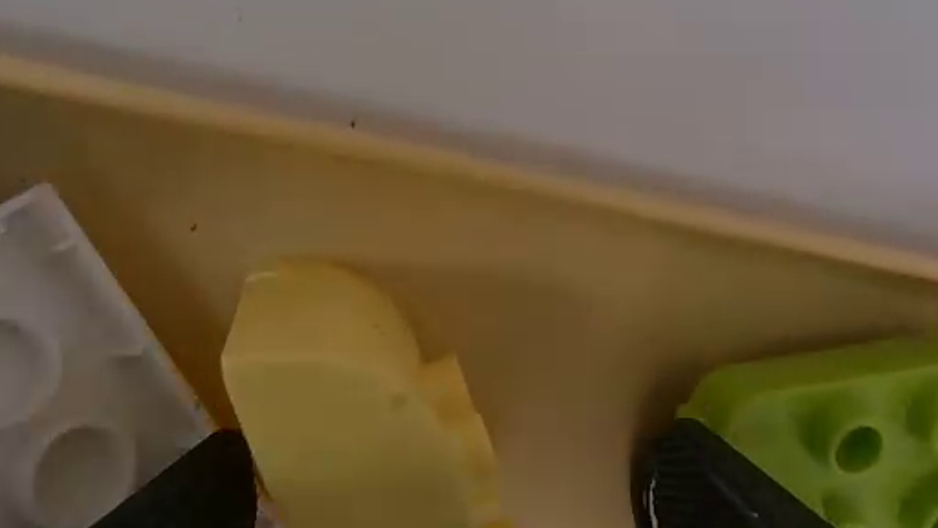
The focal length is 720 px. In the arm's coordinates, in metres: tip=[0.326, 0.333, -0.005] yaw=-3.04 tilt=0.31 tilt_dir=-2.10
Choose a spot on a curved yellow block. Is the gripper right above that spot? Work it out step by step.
Curved yellow block: at (369, 475)
Spot straight below the gripper: (459, 464)
Error right in the picture: about -0.012 m
Error up in the picture: about 0.007 m
Picture right, in the arm's axes = (cos(yaw), sin(yaw)) = (cos(-3.04), sin(-3.04)) = (-0.995, -0.101)
Picture up, in the arm's axes = (-sin(yaw), cos(yaw)) = (0.101, -0.995)
Move = error right * picture right + error up * picture up = -0.012 * (-0.995, -0.101) + 0.007 * (0.101, -0.995) = (0.013, -0.006) m
New position = tip + move = (0.326, 0.333) + (0.013, -0.006) = (0.339, 0.327) m
Distance to move = sqrt(0.013^2 + (-0.006)^2) = 0.014 m
Lined up (within 0.02 m)? 0.014 < 0.02, so yes
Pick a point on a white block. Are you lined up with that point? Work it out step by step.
White block: at (46, 391)
Spot straight below the gripper: (459, 464)
Error right in the picture: about -0.051 m
Error up in the picture: about 0.013 m
Picture right, in the arm's axes = (cos(yaw), sin(yaw)) = (cos(-3.04), sin(-3.04)) = (-0.995, -0.101)
Picture up, in the arm's axes = (-sin(yaw), cos(yaw)) = (0.101, -0.995)
Move = error right * picture right + error up * picture up = -0.051 * (-0.995, -0.101) + 0.013 * (0.101, -0.995) = (0.052, -0.008) m
New position = tip + move = (0.326, 0.333) + (0.052, -0.008) = (0.378, 0.325) m
Distance to move = sqrt(0.052^2 + (-0.008)^2) = 0.053 m
Lined up (within 0.02 m)? 0.053 >= 0.02, so no
